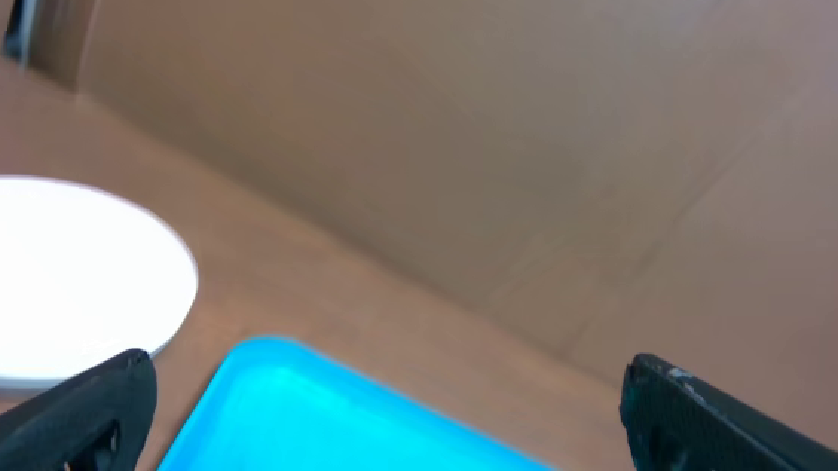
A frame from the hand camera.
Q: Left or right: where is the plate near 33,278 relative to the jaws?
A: left
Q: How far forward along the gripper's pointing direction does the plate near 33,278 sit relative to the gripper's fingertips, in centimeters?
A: 19.8 cm
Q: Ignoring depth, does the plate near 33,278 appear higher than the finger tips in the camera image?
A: yes
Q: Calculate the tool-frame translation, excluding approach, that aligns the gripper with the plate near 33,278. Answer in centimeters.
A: left by 24.2 cm and down by 11.5 cm
